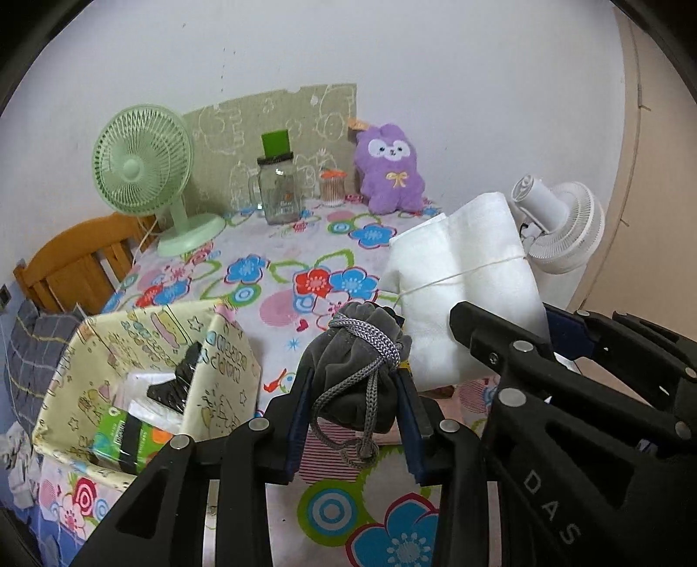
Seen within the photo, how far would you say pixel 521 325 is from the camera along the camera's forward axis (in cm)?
10.0

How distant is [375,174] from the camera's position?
49.2 cm

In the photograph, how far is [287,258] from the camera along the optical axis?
41.1 centimetres

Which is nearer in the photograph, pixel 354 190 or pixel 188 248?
pixel 188 248

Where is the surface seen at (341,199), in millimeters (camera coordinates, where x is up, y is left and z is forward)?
(236, 21, 568)

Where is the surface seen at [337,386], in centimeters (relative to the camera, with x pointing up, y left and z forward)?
(-3.1, 0.5, 10.1)

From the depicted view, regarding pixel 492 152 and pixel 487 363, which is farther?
pixel 492 152

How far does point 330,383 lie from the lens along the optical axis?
104mm

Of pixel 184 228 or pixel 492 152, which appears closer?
pixel 184 228

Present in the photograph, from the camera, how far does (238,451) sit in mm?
61

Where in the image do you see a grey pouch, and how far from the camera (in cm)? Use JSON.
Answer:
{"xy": [357, 371], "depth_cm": 10.5}

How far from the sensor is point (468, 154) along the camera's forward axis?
0.585 m

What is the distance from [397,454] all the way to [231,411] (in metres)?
0.132

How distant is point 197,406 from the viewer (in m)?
0.127

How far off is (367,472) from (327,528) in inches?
2.24

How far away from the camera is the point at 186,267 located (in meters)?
0.423

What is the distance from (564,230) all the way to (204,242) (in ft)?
2.796
